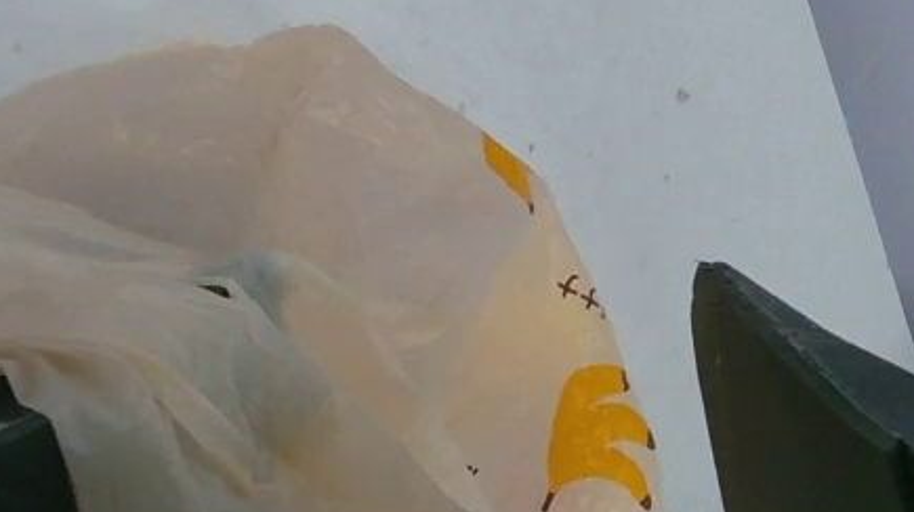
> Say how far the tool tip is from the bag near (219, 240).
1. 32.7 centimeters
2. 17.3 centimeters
2.
